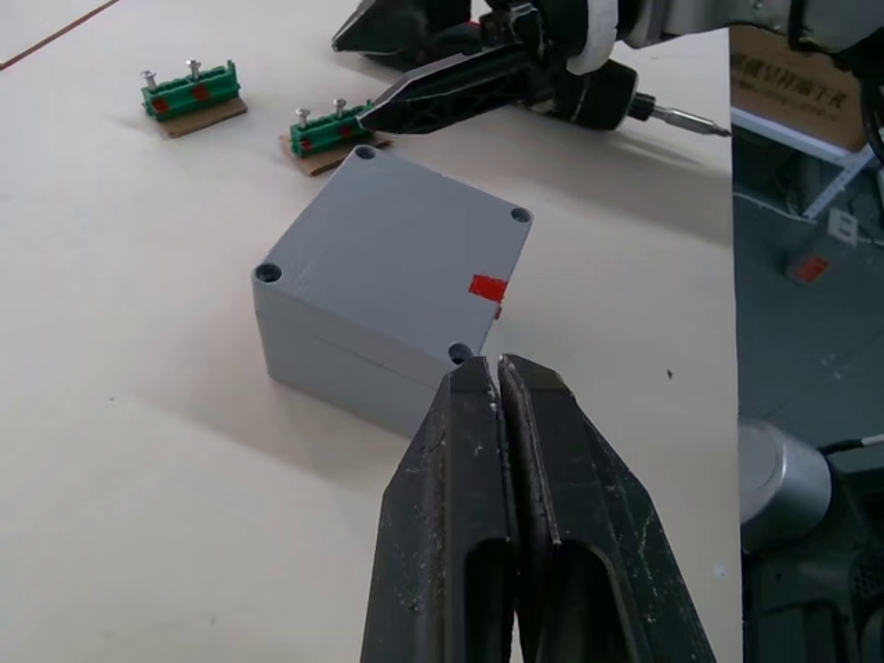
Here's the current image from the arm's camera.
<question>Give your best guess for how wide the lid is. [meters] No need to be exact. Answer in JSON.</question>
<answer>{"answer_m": 0.07}</answer>
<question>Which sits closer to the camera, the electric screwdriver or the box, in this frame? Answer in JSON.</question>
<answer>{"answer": "box"}</answer>
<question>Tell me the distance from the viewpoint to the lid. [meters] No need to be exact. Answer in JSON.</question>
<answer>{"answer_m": 0.18}</answer>
